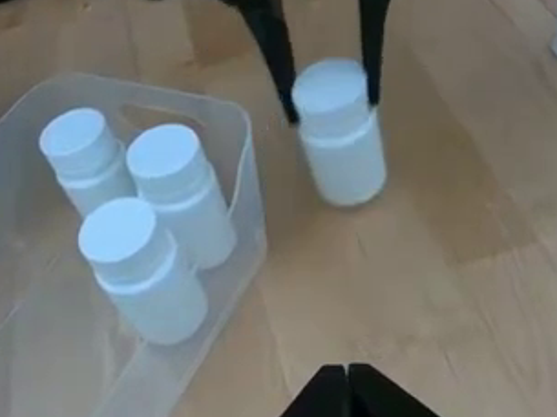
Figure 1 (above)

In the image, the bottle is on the left.
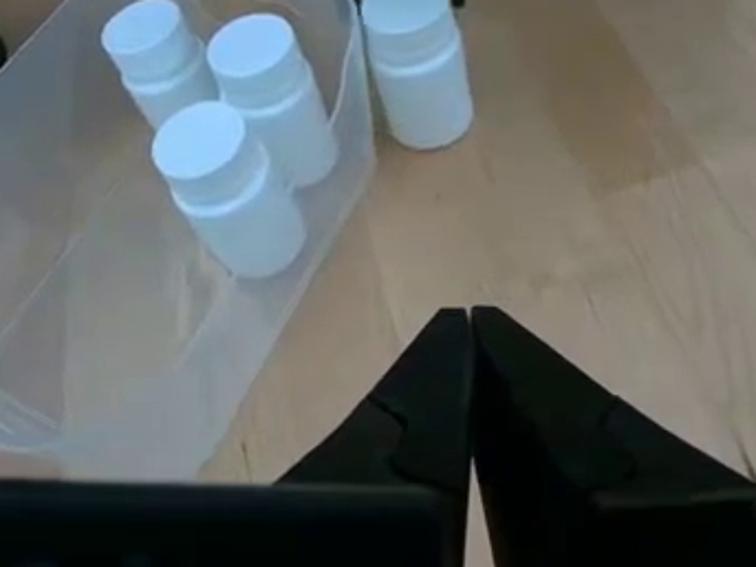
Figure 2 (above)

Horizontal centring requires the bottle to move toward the right.
